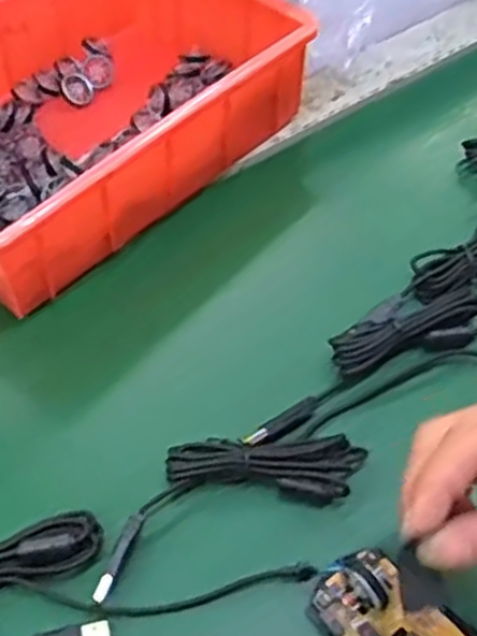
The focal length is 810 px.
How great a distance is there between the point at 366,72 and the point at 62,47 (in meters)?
0.244

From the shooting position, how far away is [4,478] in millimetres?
547

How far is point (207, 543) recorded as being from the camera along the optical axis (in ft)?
1.392

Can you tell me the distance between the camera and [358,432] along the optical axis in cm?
47.2

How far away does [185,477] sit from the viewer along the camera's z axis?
43.6 centimetres

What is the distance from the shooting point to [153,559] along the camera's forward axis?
0.414 m

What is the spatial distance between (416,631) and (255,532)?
0.092 meters

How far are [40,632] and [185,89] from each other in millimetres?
405

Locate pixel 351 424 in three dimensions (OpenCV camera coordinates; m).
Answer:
(0.064, 0.062, 0.474)

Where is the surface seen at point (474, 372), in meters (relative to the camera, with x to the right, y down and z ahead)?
(0.136, 0.032, 0.486)

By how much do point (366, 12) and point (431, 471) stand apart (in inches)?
16.68

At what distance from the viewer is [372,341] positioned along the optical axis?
47.8cm

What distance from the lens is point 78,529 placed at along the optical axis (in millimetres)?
411

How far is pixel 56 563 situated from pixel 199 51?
0.416 meters

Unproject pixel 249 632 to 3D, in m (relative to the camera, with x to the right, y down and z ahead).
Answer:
(0.005, 0.153, 0.396)

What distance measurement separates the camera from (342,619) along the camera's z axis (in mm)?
384

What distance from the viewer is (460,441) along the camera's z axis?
32.8 centimetres
